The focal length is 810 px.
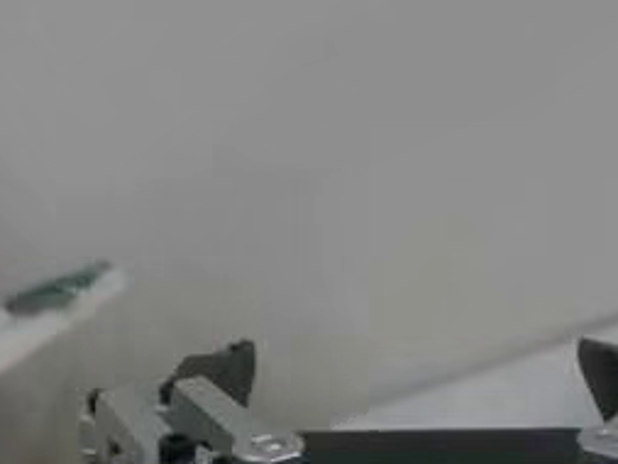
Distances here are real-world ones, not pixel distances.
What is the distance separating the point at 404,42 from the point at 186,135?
0.706ft

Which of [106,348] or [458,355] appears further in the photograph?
[106,348]

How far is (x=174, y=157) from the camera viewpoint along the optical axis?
0.748m

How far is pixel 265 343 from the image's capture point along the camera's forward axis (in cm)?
77.2

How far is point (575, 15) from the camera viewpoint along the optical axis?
2.086 ft

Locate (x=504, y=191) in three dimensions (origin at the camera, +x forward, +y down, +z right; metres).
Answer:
(0.686, -0.035, 0.170)

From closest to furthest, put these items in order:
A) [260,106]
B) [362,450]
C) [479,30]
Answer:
[362,450]
[479,30]
[260,106]

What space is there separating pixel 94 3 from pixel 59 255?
9.52 inches

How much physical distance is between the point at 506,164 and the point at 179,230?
0.306 m

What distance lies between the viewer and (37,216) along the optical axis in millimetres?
795

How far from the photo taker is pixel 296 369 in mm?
771

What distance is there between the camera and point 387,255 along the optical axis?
0.724m

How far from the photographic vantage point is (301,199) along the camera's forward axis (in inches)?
28.72

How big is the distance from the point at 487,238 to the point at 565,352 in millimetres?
117

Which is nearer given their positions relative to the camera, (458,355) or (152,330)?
(458,355)

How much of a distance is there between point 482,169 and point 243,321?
0.869 ft

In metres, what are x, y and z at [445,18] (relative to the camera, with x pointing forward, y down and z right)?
(0.661, -0.180, 0.116)

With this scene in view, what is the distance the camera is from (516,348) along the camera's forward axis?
716 millimetres

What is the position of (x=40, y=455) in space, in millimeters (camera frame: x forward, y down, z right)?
(858, 225, -271)

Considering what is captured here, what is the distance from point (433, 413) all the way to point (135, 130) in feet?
1.202

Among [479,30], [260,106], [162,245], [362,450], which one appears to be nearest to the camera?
[362,450]

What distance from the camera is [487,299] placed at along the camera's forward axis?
71.4cm

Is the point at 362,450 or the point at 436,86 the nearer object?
the point at 362,450
